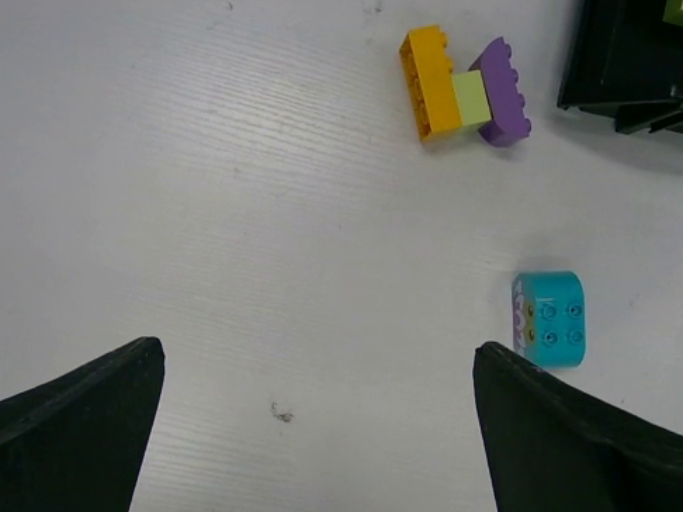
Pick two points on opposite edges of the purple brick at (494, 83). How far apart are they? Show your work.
True span ≈ 6.0 cm
Edges: (486, 50), (509, 145)
Span in the image = √((509 - 486)² + (145 - 50)²) = 98 px
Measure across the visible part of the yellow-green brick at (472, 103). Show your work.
True span ≈ 3.5 cm
Edges: (467, 72), (477, 128)
Span in the image = √((477 - 467)² + (128 - 72)²) = 57 px
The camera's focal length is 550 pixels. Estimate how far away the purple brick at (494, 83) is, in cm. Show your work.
Distance = focal length · true span / span in the image = 550 · 6.0 / 98 = 33.7 cm
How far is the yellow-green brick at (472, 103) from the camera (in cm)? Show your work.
Distance = focal length · true span / span in the image = 550 · 3.5 / 57 = 33.8 cm
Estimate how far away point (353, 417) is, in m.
0.368
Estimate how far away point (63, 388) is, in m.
0.104
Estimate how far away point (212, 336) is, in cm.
35.9
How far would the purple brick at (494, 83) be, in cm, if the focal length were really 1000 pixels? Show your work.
Distance = focal length · true span / span in the image = 1000 · 6.0 / 98 = 61.2 cm
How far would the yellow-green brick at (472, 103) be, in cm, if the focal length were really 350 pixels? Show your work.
Distance = focal length · true span / span in the image = 350 · 3.5 / 57 = 21.5 cm
